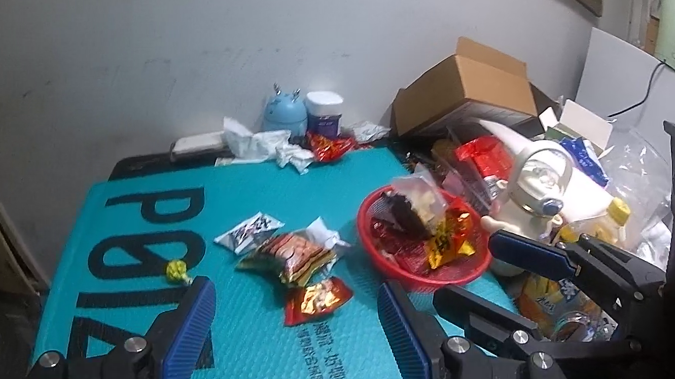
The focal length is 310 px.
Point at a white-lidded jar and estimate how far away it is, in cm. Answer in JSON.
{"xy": [324, 105], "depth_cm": 57.2}
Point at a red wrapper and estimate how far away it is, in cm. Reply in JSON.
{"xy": [327, 149], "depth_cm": 55.8}
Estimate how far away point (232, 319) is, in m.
0.318
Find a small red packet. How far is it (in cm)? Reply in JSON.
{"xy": [319, 299], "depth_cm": 31.9}
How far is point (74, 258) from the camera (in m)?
0.357
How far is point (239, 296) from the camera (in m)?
0.344
